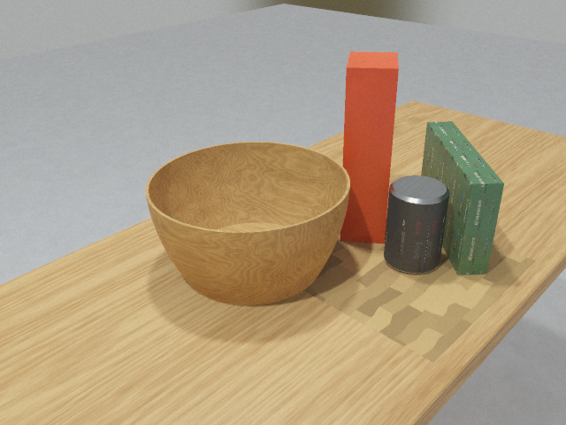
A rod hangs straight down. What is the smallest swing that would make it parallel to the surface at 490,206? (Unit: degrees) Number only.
0
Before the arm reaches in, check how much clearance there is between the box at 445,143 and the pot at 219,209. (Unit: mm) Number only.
138
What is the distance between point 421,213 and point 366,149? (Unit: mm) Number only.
113
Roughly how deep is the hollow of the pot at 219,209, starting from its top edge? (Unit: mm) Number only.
115
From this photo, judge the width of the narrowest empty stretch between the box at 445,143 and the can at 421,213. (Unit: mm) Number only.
13
